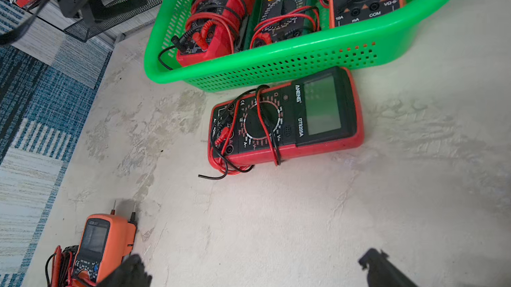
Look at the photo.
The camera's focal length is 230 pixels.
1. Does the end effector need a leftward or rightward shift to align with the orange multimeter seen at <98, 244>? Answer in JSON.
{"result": "left"}
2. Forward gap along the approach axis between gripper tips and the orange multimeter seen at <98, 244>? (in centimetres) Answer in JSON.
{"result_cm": 17}
